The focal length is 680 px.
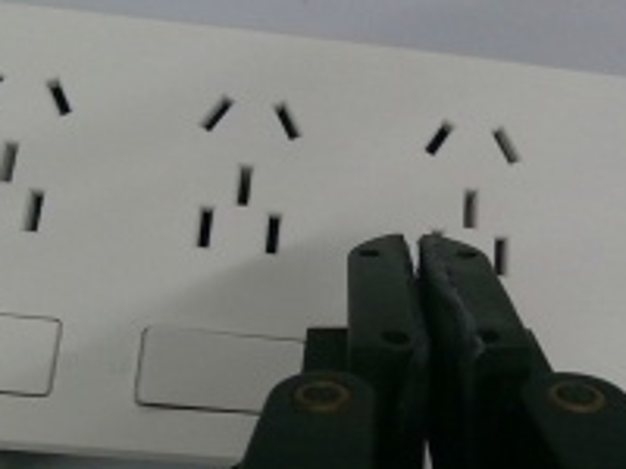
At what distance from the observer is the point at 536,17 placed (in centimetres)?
17.7

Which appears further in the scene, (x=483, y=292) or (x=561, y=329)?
(x=561, y=329)

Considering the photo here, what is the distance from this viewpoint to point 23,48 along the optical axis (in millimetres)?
141

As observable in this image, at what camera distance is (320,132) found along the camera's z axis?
0.137 meters

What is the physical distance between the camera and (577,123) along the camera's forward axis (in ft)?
0.459

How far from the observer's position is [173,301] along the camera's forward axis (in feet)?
0.414

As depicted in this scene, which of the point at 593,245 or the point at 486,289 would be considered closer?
the point at 486,289

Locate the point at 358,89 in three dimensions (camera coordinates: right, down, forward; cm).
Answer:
(1.0, -2.9, 14.1)

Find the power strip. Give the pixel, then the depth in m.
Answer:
(176, 261), 0.129 m

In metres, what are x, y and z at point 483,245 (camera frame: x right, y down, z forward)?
(0.034, 0.002, 0.131)

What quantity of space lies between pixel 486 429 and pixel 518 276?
0.192 feet

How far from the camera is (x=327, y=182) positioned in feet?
0.441

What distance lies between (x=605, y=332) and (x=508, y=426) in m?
0.062

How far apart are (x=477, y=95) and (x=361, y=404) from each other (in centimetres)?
8.9

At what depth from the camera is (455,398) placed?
0.260ft

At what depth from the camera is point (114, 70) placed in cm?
14.0

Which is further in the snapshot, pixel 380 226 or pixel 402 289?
pixel 380 226

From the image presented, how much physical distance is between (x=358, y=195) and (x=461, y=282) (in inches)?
1.93
